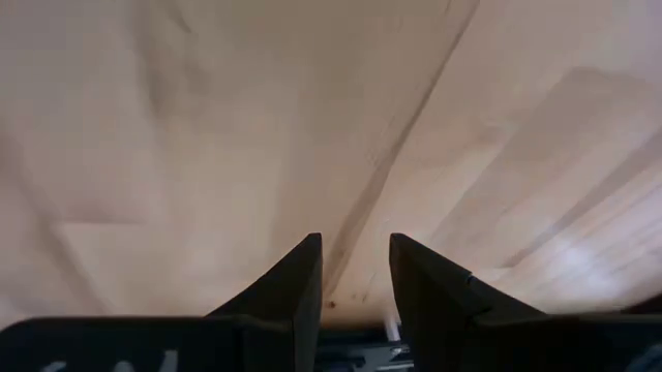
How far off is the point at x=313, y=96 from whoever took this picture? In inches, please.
4.3 inches.
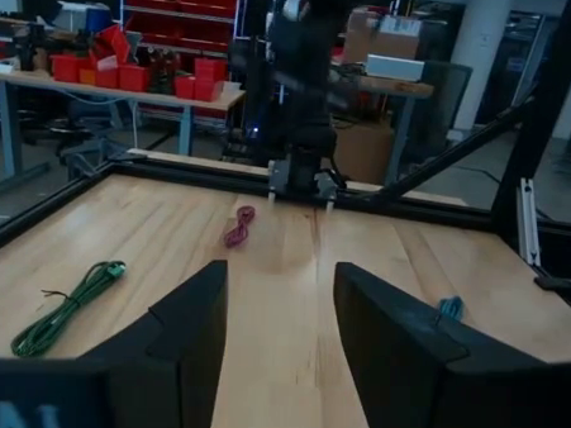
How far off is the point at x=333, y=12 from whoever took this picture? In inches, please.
19.4 inches.
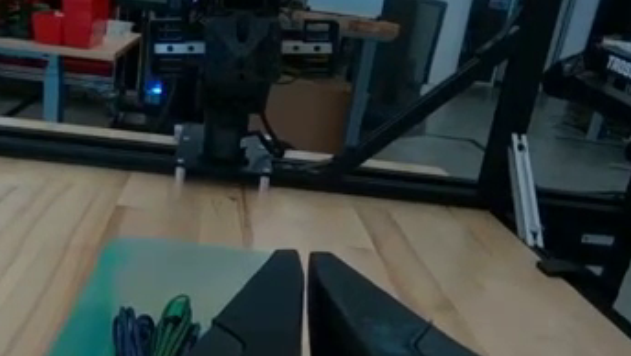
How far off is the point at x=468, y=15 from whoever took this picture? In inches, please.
208.8 inches.
